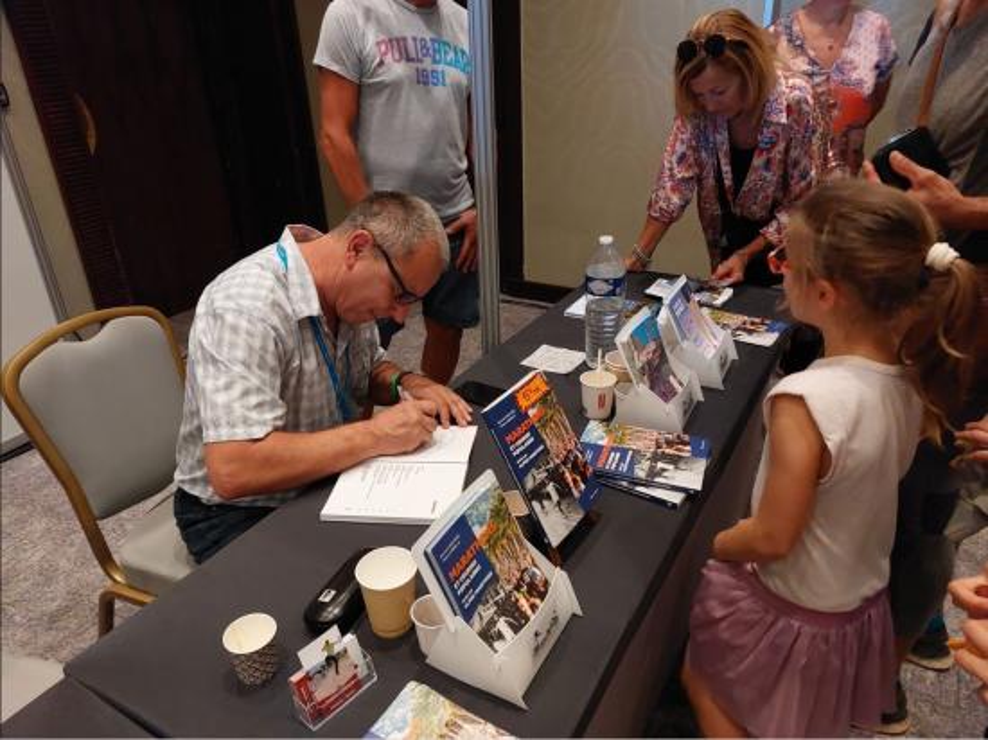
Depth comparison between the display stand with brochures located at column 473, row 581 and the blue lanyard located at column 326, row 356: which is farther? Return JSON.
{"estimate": "blue lanyard"}
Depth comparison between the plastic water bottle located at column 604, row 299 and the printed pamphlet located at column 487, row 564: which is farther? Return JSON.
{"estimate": "plastic water bottle"}
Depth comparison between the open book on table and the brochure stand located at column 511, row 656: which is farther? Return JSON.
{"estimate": "open book on table"}
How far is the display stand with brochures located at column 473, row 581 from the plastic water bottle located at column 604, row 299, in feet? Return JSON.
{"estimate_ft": 3.5}
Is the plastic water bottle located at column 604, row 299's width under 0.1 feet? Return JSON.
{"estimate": false}
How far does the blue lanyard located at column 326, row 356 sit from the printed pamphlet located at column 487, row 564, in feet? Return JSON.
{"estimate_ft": 2.1}
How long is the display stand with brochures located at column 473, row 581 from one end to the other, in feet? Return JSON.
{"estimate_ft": 0.8}
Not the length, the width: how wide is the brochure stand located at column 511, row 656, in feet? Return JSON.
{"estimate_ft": 0.7}
